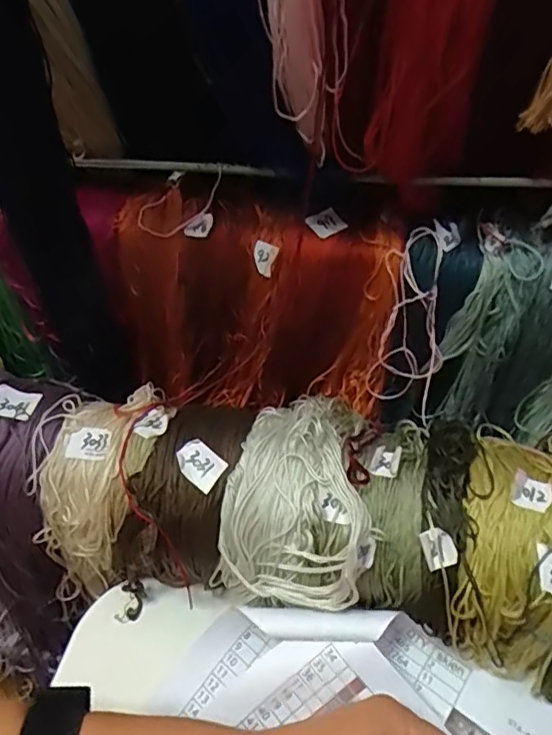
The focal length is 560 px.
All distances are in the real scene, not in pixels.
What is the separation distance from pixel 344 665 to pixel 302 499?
8.9cm

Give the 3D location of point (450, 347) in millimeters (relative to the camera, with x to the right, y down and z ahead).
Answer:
(125, -15, 402)

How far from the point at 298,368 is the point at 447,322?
0.394 feet

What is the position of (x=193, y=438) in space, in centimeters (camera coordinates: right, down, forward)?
(-4.7, 4.1, 31.8)

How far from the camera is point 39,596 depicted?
0.375m

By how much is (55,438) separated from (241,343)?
6.27 inches

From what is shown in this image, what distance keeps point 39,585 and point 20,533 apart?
0.052m

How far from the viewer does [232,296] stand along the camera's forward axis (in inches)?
16.88

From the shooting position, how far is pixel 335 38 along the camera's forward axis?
0.297 meters

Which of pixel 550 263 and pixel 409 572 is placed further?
pixel 550 263

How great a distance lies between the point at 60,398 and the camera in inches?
13.70

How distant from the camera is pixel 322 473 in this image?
0.302 meters

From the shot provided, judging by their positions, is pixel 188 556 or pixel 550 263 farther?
pixel 550 263

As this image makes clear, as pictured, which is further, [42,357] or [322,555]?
[42,357]

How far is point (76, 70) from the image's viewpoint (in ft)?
1.192

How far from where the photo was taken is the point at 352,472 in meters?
0.295

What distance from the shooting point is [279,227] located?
40.4cm

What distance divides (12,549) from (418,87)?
358mm

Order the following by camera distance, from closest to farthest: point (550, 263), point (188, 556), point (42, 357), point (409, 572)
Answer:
point (409, 572) < point (188, 556) < point (550, 263) < point (42, 357)

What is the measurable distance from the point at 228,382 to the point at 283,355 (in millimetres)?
51

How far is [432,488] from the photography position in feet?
0.957

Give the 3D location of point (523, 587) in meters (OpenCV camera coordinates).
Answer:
(0.122, 0.109, 0.277)

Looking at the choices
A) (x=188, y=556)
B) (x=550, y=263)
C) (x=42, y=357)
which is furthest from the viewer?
(x=42, y=357)
